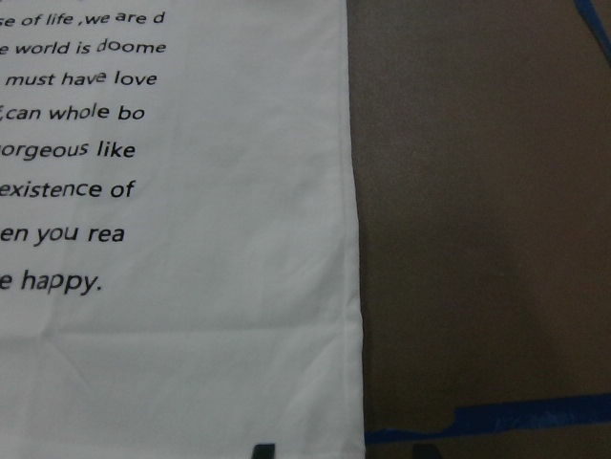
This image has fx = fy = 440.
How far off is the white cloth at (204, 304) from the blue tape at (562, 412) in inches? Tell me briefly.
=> Approximately 5.8 in.
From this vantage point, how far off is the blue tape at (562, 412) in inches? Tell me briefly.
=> Approximately 6.6 in.
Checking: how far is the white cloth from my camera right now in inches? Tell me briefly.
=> It's roughly 7.3 in from the lens.
